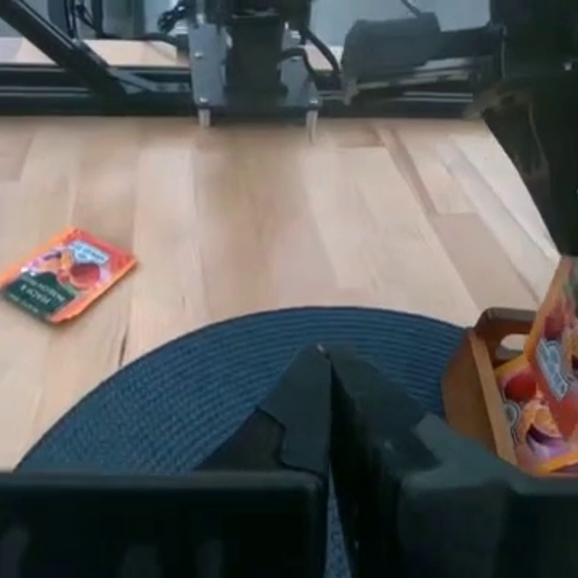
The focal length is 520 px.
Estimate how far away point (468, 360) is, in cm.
27.9
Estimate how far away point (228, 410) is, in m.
0.286
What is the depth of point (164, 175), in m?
0.441
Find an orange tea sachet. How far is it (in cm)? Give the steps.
Location: (52, 283)
Edge pixels: (20, 306), (111, 246)
Size in the image = sqrt((111 - 20)^2 + (306 - 246)^2) = 109 px
Real size ≈ 7.2 cm
Depth = focal length * real size / size in the image = 520 * 7.2 / 109 = 34.3 cm
